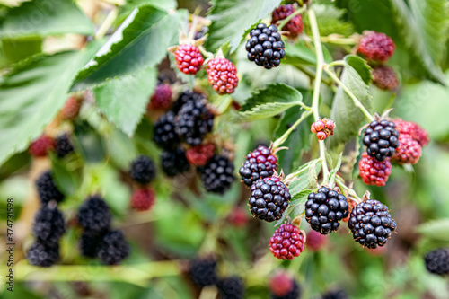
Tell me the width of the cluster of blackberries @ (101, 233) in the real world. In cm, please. 2.6
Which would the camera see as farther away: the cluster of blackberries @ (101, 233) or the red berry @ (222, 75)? cluster of blackberries
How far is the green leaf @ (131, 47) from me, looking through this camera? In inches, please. 11.7
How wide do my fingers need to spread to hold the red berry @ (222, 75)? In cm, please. 1.7
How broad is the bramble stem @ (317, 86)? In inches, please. 0.1
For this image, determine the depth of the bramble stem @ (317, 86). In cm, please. 27.4
